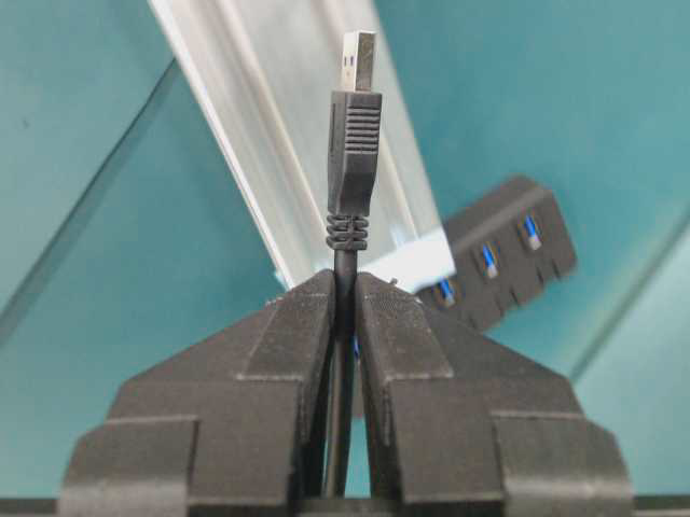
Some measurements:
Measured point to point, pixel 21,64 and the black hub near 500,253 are 7 inches apart.
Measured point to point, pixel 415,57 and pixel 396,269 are 3 inches apart.
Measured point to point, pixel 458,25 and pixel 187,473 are 9 inches apart.
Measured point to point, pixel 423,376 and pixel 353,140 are 3 inches apart.
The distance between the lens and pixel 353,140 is 6 inches.
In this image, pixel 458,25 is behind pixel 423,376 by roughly 6 inches.
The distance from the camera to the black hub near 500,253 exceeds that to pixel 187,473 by 8 inches.
